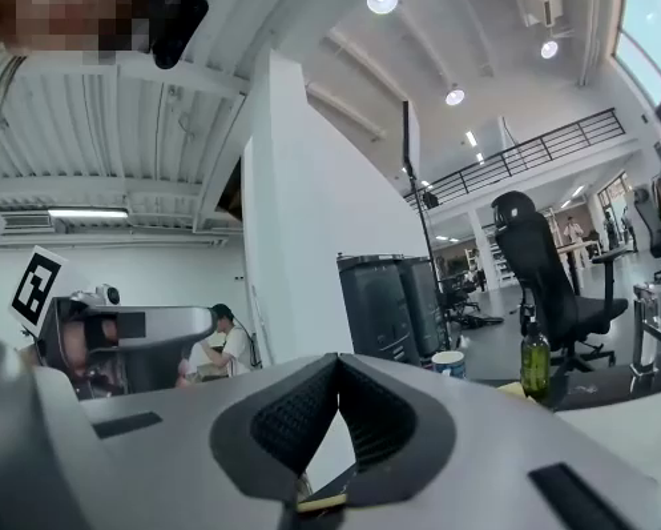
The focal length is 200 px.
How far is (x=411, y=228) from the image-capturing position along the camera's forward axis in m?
3.265

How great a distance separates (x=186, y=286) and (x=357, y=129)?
6436 mm

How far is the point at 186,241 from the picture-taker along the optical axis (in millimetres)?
3529

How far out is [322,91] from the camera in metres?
4.274

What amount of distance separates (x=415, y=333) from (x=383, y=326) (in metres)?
0.736

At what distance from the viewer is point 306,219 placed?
77.0 cm

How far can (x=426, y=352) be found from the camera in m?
1.591

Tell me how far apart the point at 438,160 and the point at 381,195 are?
449.5 cm

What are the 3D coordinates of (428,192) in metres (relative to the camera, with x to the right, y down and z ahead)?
(3.117, -2.302, 5.771)

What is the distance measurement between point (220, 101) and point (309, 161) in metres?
1.453

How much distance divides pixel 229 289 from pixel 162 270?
4.557 ft

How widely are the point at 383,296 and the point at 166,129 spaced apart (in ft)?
8.392

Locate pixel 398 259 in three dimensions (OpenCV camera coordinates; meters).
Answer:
(0.442, -0.039, 1.269)

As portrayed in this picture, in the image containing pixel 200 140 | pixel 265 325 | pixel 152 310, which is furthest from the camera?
pixel 200 140

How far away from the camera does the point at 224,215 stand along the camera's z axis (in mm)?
3011

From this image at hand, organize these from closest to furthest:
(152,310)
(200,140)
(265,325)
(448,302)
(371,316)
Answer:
(152,310), (371,316), (265,325), (200,140), (448,302)

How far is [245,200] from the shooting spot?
1.681 meters

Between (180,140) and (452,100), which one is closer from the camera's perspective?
(180,140)

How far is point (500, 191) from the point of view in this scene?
12.270ft

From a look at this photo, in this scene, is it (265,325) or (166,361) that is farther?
(265,325)

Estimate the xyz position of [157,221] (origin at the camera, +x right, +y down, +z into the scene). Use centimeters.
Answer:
(-336.7, -82.3, 319.1)

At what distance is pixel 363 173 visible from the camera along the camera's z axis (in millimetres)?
2829
